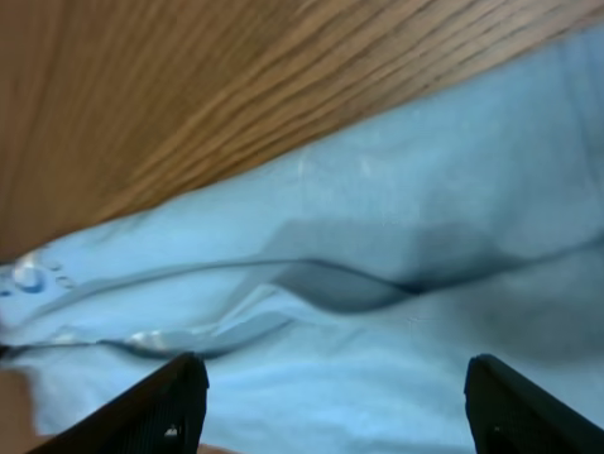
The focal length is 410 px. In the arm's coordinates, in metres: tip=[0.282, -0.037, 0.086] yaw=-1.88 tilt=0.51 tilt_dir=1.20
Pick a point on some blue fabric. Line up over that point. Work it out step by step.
Blue fabric: pixel (474, 228)
Spot straight below the gripper: (448, 229)
Gap right in the image ≈ 0.010 m
Gap up in the image ≈ 0.003 m
Image right, in the arm's axes = (cos(yaw), sin(yaw)) = (cos(-1.88), sin(-1.88)) = (-0.304, -0.953)
Image up, in the arm's axes = (-sin(yaw), cos(yaw)) = (0.953, -0.304)
Move = gap right × image right + gap up × image up = 0.010 × (-0.304, -0.953) + 0.003 × (0.953, -0.304) = (0.000, -0.010) m
Goal = tip + move = (0.282, -0.037) + (0.000, -0.010) = (0.282, -0.047) m
Length of the move = √(0.000² + (-0.010)²) = 0.010 m
Lined up already (within 0.02 m)? 0.010 < 0.02, so yes
